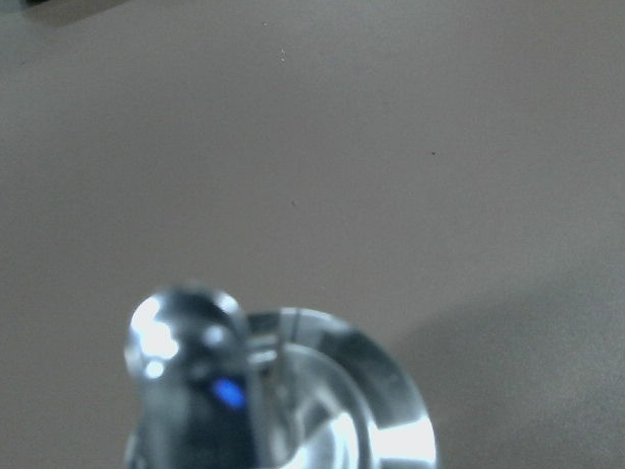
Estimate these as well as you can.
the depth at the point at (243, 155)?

31.7cm.

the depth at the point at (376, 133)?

31.3cm.

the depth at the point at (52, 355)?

26.3cm.

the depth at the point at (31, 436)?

24.2cm.

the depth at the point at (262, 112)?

33.4cm.

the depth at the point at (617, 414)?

21.6cm.

